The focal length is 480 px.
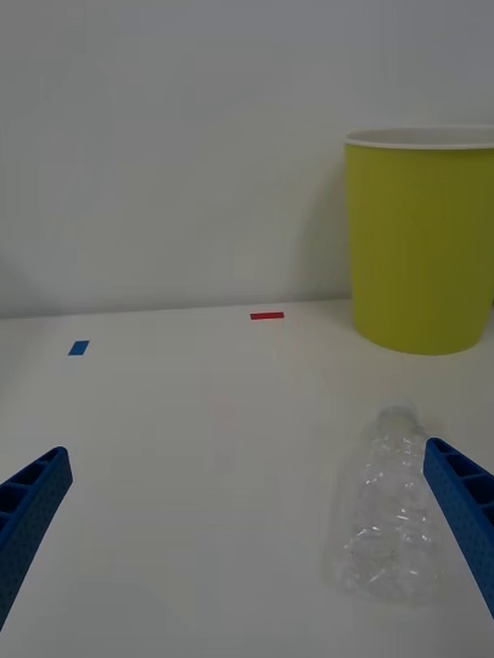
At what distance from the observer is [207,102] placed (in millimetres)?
570

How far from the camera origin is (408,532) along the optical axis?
32.3cm

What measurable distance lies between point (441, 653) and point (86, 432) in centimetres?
32.5

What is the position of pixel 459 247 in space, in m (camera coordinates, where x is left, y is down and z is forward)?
(-0.214, -0.082, 0.476)

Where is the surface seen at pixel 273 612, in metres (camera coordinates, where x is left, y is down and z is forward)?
(-0.015, 0.167, 0.282)

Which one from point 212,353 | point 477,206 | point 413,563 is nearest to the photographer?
point 413,563

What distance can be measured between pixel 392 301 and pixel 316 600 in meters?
0.336

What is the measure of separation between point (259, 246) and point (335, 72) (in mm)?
233

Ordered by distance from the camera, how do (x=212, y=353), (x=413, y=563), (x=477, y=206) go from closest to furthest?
1. (x=413, y=563)
2. (x=477, y=206)
3. (x=212, y=353)

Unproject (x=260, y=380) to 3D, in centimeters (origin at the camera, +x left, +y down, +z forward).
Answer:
(-1.5, 5.5, 51.9)

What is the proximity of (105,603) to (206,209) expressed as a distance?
0.472 metres

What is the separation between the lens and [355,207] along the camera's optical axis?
524mm

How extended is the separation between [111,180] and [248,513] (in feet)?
1.483

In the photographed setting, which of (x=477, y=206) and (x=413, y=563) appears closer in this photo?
(x=413, y=563)

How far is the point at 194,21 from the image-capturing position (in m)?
0.529

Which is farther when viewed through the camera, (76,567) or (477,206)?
(477,206)

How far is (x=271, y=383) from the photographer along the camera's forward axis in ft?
1.675

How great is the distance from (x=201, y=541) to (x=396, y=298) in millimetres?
333

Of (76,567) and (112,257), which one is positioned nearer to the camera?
(76,567)

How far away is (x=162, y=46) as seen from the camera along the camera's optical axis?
1.772 feet

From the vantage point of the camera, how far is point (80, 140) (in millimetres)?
586

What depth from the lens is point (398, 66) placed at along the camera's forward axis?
1.840ft

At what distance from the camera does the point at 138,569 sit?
311 millimetres
